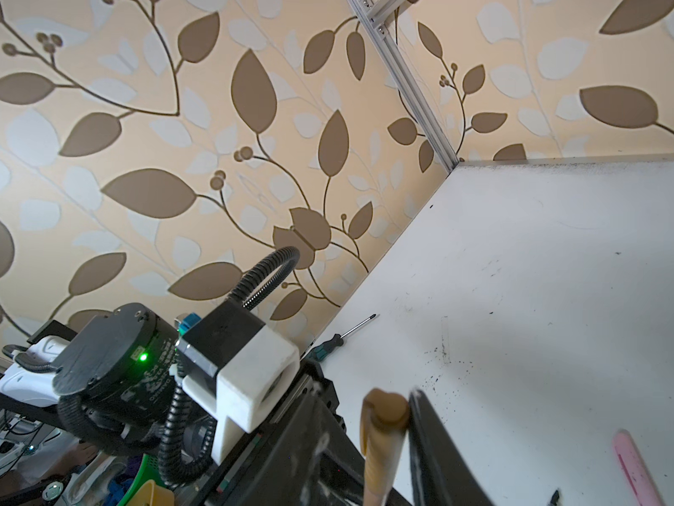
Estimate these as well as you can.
distance camera point (x=128, y=472)
0.789 meters.
Depth reading at point (x=455, y=363)?
0.441 meters.
So how far away from us is point (x=106, y=335) in this picture?
0.200 meters.
